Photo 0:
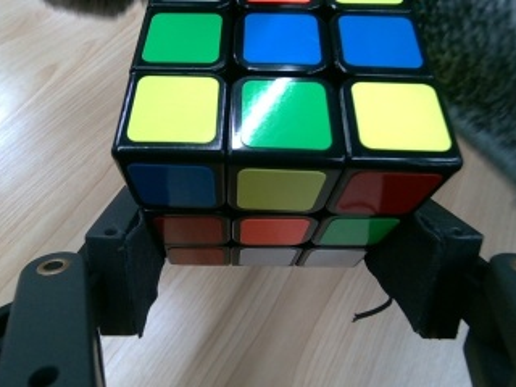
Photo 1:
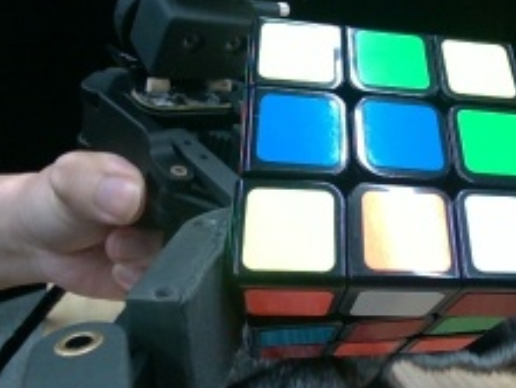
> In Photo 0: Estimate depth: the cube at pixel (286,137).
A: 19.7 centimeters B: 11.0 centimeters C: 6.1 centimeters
C: 6.1 centimeters
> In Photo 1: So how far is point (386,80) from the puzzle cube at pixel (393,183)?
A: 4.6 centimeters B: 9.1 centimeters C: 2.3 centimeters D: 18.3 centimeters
C: 2.3 centimeters
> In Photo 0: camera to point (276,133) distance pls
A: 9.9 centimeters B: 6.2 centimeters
B: 6.2 centimeters
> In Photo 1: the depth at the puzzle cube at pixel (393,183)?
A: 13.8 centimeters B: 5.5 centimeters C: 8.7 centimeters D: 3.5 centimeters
C: 8.7 centimeters
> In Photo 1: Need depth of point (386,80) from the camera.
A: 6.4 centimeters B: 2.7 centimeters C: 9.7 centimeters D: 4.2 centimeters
C: 9.7 centimeters
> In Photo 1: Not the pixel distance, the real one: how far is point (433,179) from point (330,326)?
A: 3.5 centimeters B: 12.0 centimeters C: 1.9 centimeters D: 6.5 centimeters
A: 3.5 centimeters
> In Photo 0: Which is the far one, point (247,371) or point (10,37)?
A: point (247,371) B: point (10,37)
B: point (10,37)
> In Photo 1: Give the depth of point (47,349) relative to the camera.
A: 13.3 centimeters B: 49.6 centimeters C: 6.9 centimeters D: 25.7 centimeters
C: 6.9 centimeters
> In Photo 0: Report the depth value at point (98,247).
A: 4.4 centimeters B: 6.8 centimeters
B: 6.8 centimeters
